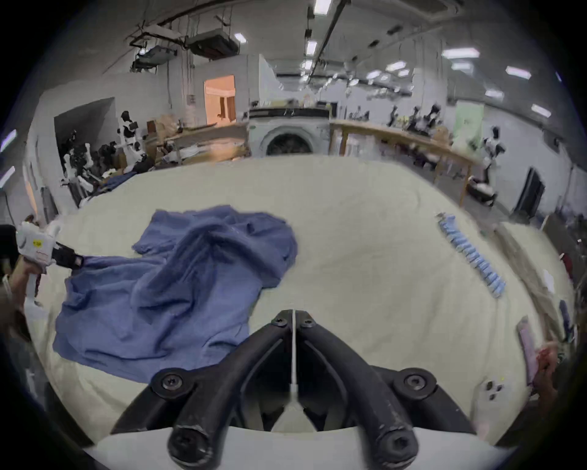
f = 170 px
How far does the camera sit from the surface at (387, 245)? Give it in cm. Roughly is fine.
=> 30
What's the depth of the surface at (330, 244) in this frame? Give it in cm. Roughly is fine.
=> 30
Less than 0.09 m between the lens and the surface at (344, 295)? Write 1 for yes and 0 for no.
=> 0
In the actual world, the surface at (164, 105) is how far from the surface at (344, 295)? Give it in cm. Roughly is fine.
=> 671
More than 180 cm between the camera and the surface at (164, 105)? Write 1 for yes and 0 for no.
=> 1
